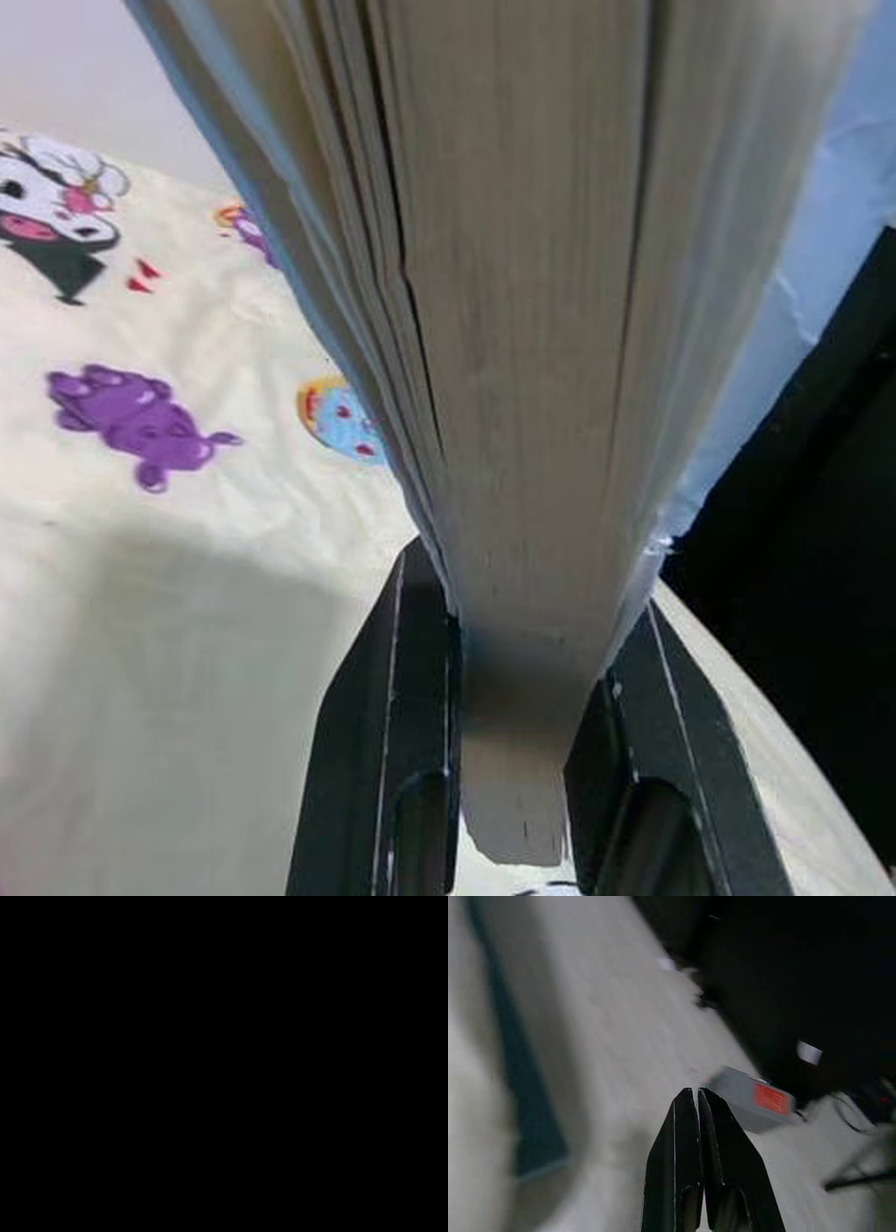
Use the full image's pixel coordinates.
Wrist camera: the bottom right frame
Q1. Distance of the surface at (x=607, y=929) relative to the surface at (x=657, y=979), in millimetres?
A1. 231 millimetres

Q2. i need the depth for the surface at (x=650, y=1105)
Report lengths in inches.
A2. 25.3 inches

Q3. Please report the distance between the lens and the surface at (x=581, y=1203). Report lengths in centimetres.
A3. 49.7 centimetres

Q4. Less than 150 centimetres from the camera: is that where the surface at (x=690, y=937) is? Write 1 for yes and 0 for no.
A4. 1

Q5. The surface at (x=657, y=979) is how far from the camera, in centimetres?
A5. 85.3 centimetres

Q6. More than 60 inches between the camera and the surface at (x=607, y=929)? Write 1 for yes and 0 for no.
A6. 0

